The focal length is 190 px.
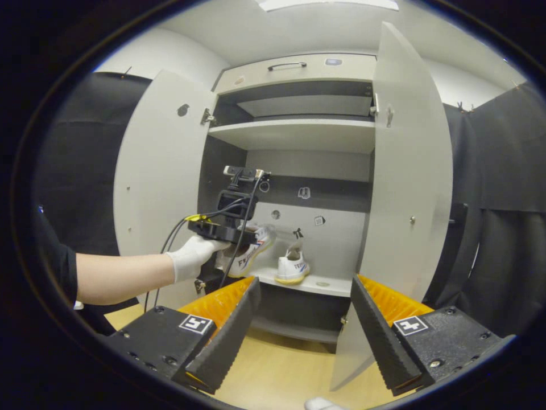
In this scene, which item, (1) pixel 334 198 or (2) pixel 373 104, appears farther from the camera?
(1) pixel 334 198

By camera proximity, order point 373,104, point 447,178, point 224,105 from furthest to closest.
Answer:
point 224,105 > point 373,104 > point 447,178

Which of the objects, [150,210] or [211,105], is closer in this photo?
[150,210]

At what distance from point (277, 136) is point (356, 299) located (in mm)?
514

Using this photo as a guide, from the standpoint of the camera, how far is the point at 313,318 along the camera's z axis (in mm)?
487

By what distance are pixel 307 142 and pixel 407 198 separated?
450 millimetres

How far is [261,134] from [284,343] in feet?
2.60

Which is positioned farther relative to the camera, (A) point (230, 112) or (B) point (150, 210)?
(A) point (230, 112)

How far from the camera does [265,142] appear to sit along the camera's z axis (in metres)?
0.59

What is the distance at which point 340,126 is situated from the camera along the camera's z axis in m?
0.36

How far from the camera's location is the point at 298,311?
0.53 metres

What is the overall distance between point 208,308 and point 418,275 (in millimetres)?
161

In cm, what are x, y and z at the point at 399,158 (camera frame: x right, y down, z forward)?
(15.5, -6.9, 18.0)

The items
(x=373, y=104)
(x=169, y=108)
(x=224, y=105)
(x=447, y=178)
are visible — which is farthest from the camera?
(x=224, y=105)

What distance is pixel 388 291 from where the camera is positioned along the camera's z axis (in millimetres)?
98

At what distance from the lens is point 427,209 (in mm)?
106

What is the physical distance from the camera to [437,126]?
3.27 inches

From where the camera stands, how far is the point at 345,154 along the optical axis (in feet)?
1.97

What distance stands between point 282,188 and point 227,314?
2.074 ft

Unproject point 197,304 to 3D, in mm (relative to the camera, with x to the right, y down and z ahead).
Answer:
(-54, 73, 96)

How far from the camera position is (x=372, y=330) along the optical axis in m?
0.07

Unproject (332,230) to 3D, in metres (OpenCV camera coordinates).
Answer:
(0.216, 0.106, 0.632)

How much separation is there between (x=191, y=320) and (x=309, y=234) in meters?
0.63
